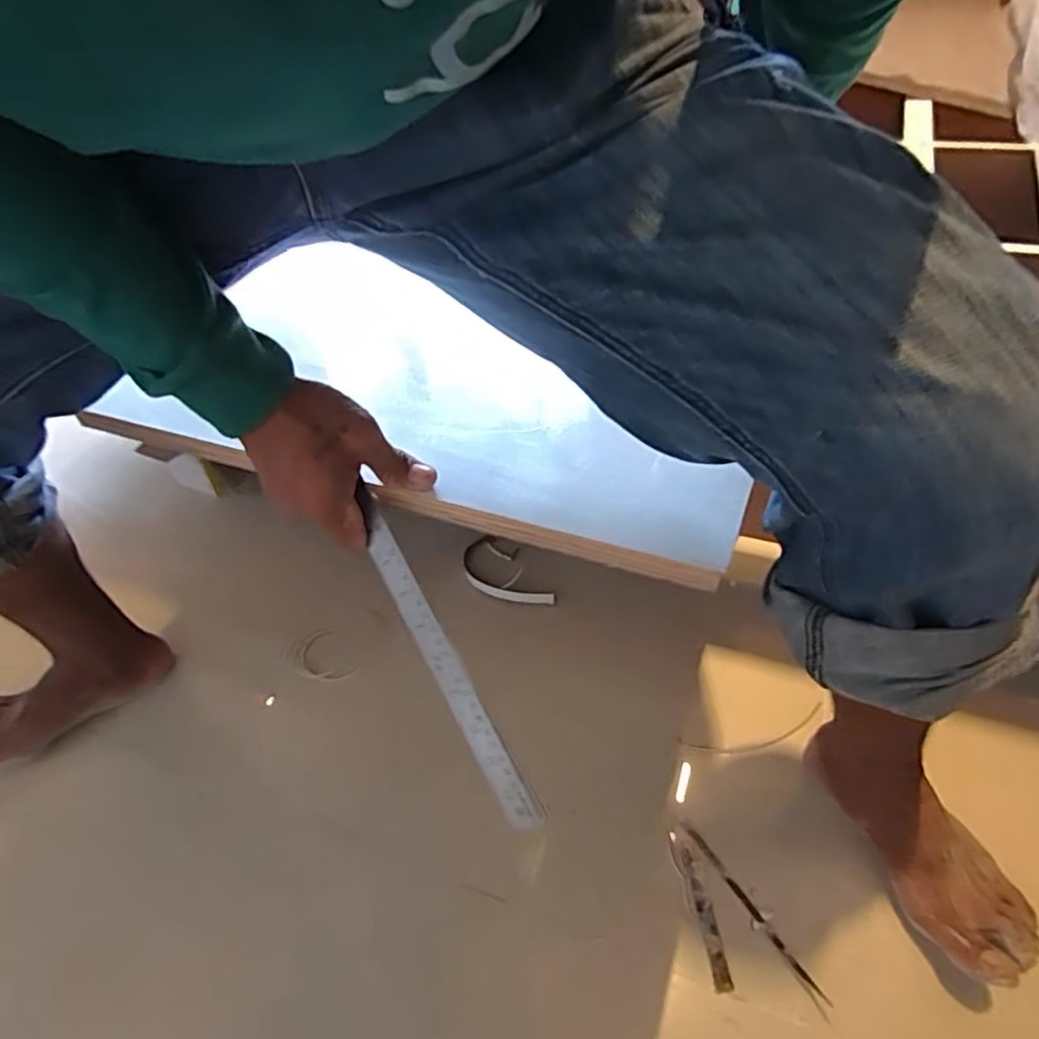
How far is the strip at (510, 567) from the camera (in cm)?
85.8
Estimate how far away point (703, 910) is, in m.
0.578
